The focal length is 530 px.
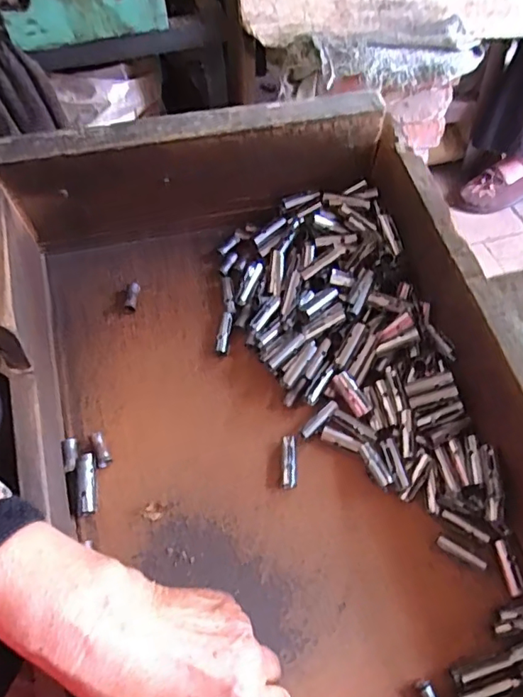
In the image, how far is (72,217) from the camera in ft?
1.489

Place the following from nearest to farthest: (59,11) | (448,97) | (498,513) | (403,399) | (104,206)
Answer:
1. (498,513)
2. (403,399)
3. (104,206)
4. (59,11)
5. (448,97)

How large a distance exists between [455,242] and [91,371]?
0.976 feet

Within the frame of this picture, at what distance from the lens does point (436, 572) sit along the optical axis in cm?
35.4

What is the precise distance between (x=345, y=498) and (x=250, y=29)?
0.687 meters

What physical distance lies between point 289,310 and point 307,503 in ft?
0.498

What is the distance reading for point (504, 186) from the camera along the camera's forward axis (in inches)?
44.32

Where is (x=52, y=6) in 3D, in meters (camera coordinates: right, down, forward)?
(-0.261, -0.430, 0.712)

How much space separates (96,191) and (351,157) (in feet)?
0.703

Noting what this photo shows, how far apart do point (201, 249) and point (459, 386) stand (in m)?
0.255

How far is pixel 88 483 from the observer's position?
1.233ft

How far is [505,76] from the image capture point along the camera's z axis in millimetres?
1010

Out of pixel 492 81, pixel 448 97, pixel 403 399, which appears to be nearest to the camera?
pixel 403 399

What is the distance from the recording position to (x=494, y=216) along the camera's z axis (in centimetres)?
111.1

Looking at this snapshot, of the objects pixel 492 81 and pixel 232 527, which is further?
pixel 492 81

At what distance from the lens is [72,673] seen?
246mm

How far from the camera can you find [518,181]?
1.122 metres

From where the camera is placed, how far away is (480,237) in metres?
1.084

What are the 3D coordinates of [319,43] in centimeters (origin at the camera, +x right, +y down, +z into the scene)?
(8.4, -42.8, 76.9)

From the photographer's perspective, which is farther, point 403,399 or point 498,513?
point 403,399

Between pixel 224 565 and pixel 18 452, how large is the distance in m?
0.154

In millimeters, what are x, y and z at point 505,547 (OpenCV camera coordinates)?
(172, 141, 356)

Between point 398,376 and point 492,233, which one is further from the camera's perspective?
point 492,233
